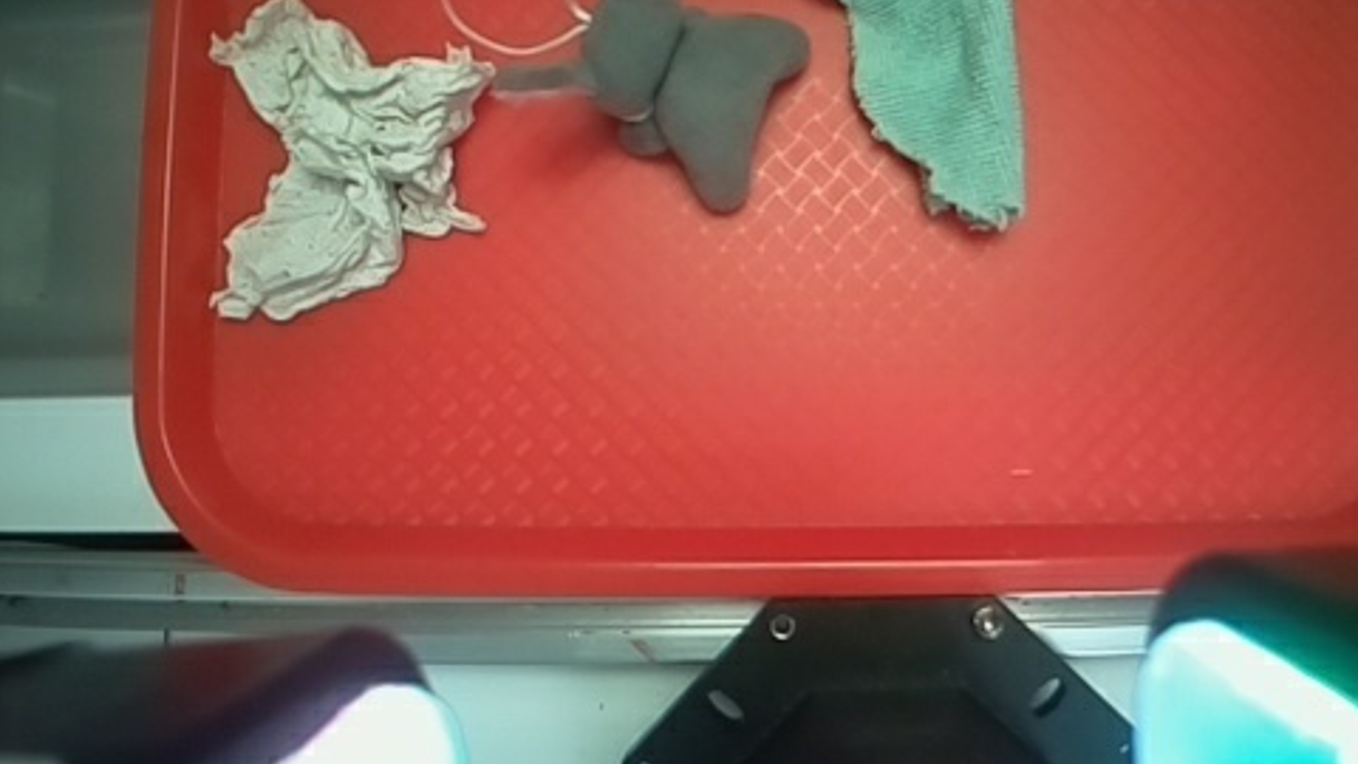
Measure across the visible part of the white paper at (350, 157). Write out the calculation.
True size ≈ 7.9 cm
Edge pixels: (350, 29), (350, 295)
Size in the image = 295 - 29 = 266 px
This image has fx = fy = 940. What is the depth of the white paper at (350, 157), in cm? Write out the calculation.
Depth = focal length * true size / size in the image = 940 * 7.9 / 266 = 27.9 cm
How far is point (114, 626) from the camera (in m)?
0.272
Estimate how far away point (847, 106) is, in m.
0.282
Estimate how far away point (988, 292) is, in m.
0.280
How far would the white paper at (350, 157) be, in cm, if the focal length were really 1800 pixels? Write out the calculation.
Depth = focal length * true size / size in the image = 1800 * 7.9 / 266 = 53.5 cm
